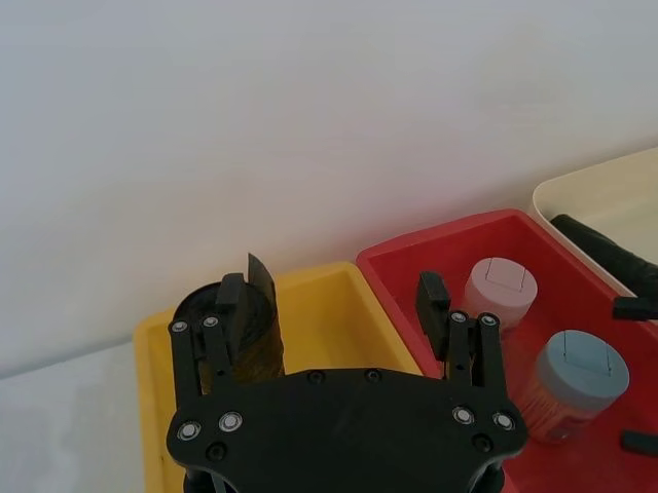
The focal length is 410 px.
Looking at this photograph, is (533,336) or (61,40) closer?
(61,40)

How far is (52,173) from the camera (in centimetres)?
24.6

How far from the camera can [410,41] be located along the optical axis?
292mm

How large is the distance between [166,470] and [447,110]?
0.34m

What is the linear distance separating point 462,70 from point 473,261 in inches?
7.43

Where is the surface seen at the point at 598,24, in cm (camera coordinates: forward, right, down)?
(35.8, 24.2, -20.1)

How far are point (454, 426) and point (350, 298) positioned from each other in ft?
0.85

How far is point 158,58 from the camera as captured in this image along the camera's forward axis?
231 millimetres

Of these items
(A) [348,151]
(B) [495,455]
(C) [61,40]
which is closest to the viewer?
(B) [495,455]

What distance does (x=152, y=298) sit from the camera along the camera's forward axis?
34.4cm

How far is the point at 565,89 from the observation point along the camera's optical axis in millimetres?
392

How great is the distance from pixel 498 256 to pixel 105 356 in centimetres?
39.8

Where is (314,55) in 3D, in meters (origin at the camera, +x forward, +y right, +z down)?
(0.268, -0.009, -0.128)

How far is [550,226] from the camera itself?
381 millimetres

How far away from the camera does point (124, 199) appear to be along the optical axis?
10.89 inches

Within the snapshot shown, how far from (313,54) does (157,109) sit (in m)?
0.11

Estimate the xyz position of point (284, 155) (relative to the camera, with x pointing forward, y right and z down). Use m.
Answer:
(0.307, -0.033, -0.070)

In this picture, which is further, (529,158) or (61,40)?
(529,158)

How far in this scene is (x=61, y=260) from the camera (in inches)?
11.32

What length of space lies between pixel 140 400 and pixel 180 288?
0.10 m

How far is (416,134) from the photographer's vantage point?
348mm

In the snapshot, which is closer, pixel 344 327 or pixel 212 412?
pixel 212 412

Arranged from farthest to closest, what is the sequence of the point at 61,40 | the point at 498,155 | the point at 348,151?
the point at 498,155
the point at 348,151
the point at 61,40
